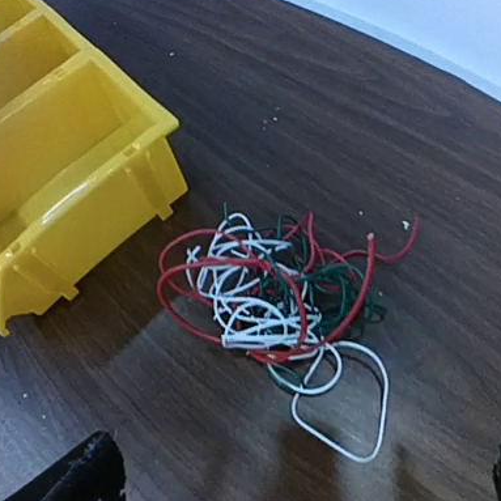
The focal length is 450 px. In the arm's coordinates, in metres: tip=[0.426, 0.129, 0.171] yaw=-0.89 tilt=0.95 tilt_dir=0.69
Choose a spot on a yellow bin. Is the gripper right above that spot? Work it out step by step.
Yellow bin: at (58, 165)
Spot straight below the gripper: (316, 467)
Gap right in the picture ~ -0.207 m
Gap up in the picture ~ 0.211 m
Picture right, in the arm's axes = (cos(yaw), sin(yaw)) = (cos(-0.89), sin(-0.89)) = (0.629, -0.777)
Picture up, in the arm's axes = (-sin(yaw), cos(yaw)) = (0.777, 0.629)
Move = gap right * picture right + gap up * picture up = -0.207 * (0.629, -0.777) + 0.211 * (0.777, 0.629) = (0.034, 0.294) m
Goal = tip + move = (0.426, 0.129) + (0.034, 0.294) = (0.460, 0.423) m
Distance to move = sqrt(0.034**2 + 0.294**2) = 0.296 m
Lined up (within 0.02 m)? 0.296 >= 0.02, so no
